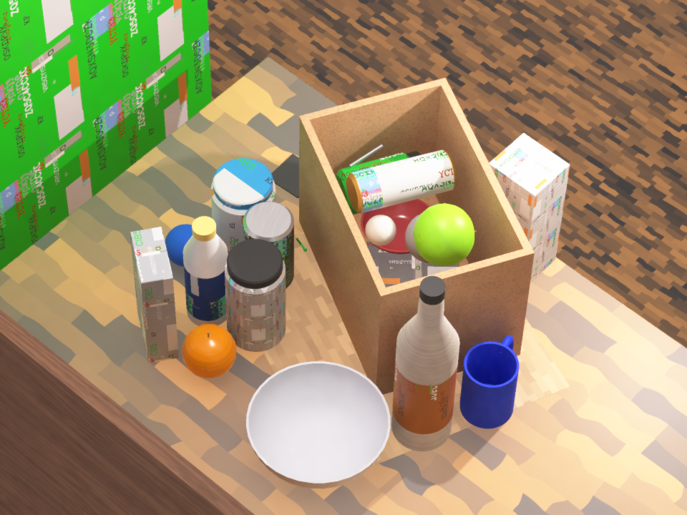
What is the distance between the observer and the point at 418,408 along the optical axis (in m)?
2.810

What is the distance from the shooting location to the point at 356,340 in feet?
9.711

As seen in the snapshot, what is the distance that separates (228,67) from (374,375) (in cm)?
160.4

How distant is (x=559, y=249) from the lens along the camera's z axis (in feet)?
13.633

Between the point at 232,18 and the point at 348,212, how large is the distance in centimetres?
171.1

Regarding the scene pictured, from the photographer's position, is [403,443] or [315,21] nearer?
[403,443]

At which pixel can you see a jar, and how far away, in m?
(255, 295), 2.867 m

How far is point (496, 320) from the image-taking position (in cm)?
289.3

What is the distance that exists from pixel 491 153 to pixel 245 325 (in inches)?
57.10

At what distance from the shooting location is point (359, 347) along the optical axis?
2.950 m

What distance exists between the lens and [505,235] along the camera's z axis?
2865 millimetres

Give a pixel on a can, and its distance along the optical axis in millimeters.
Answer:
[401, 181], 2904 millimeters

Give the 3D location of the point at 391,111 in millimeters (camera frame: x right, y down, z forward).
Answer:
(62, -189, 2969)

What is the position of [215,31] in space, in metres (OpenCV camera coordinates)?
(-0.250, -0.440, 4.461)

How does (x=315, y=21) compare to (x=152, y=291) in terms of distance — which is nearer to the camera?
(x=152, y=291)

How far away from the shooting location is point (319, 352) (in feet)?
9.763

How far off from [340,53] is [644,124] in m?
0.599

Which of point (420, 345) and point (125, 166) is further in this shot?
point (125, 166)

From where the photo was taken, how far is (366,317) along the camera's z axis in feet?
9.407
